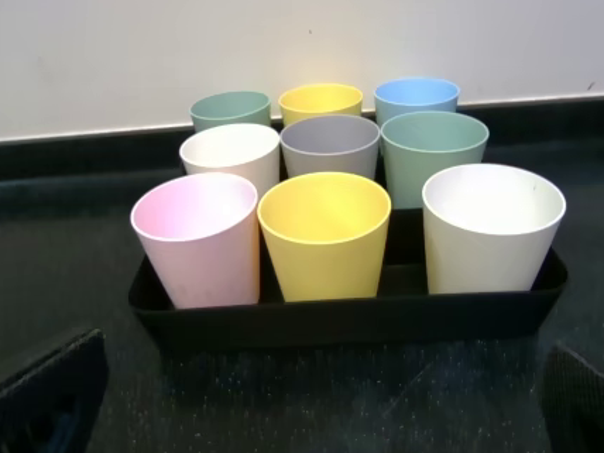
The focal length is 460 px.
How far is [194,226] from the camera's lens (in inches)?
13.52

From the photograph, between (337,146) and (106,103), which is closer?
(337,146)

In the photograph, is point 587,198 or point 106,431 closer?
point 106,431

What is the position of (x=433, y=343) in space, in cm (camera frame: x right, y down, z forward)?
(9.2, 8.1, 31.7)

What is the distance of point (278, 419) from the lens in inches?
10.87

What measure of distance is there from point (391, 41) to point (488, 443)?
16.85 inches

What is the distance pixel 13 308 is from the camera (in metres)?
0.381

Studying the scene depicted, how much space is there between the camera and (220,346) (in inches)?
12.49

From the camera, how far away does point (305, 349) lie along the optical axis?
32.2cm

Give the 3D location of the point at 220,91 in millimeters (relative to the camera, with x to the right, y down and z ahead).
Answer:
(-98, -165, 554)

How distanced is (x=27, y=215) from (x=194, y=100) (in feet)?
0.760

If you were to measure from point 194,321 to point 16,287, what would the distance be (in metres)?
0.211

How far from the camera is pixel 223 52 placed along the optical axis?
52.8 centimetres

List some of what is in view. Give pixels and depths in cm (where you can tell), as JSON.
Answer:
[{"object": "white cup", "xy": [491, 226]}, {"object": "pink cup", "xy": [196, 237]}, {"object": "tray", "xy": [337, 318], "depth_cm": 30.0}, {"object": "yellow cup", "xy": [323, 232]}]

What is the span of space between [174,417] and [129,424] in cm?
2.7

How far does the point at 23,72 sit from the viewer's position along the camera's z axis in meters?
0.546

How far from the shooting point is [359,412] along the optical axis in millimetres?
276

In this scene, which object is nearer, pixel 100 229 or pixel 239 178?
pixel 239 178
